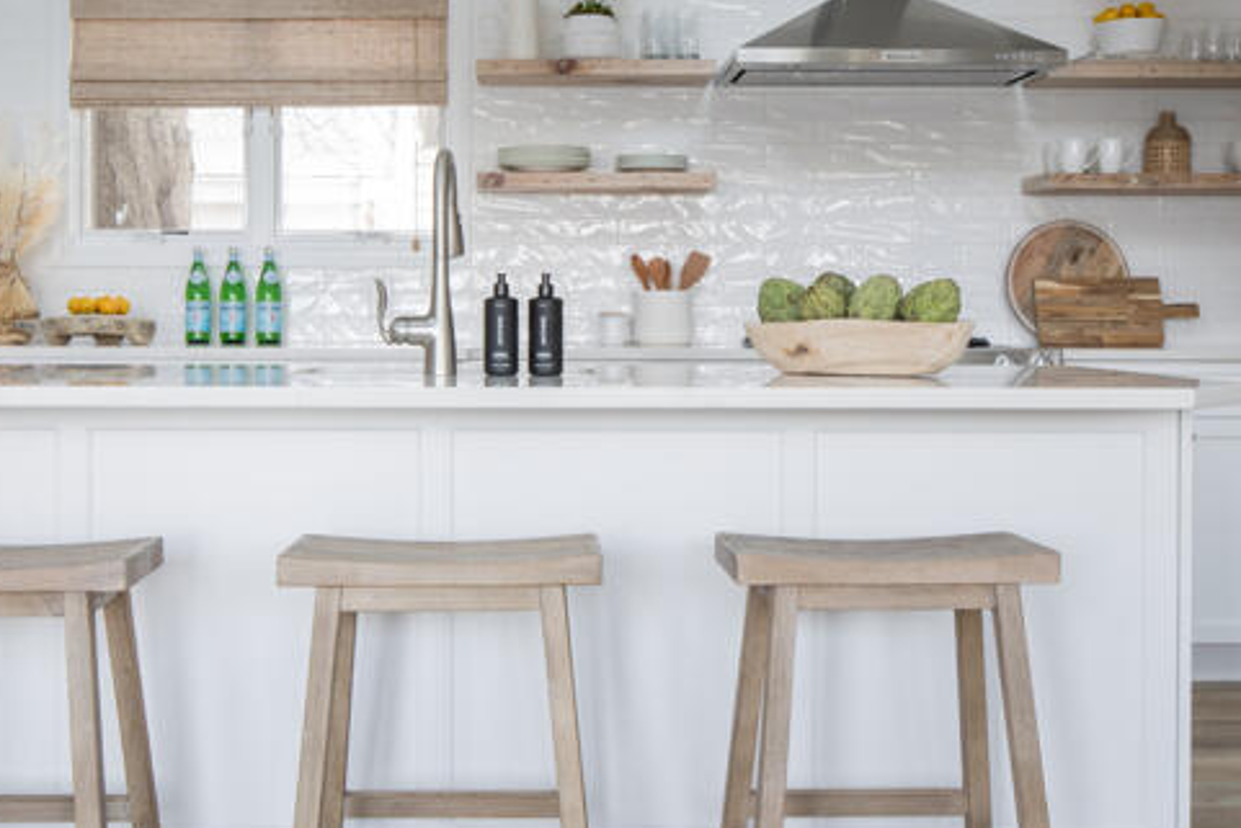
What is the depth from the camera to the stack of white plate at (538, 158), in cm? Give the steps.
Opposite edges: (496, 158), (592, 158)
True size across the line of sight ≈ 29.8 cm
Apparent size = 592 - 496 = 96 px
Focal length ≈ 1450 px
Depth = focal length * true size / apparent size = 1450 * 29.8 / 96 = 450.1 cm
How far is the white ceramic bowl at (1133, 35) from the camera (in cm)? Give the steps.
Opposite edges: (1093, 37), (1163, 37)
True size across the line of sight ≈ 21.4 cm
Apparent size = 1163 - 1093 = 70 px
Depth = focal length * true size / apparent size = 1450 * 21.4 / 70 = 443.3 cm
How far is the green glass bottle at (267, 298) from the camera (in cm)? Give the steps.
Opposite edges: (269, 250), (269, 347)
True size across the line of sight ≈ 31.6 cm
Apparent size = 347 - 250 = 97 px
Depth = focal length * true size / apparent size = 1450 * 31.6 / 97 = 472.4 cm
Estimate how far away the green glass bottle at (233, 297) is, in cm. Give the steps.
Opposite edges: (233, 249), (233, 346)
True size across the line of sight ≈ 31.7 cm
Apparent size = 346 - 249 = 97 px
Depth = focal length * true size / apparent size = 1450 * 31.7 / 97 = 473.9 cm
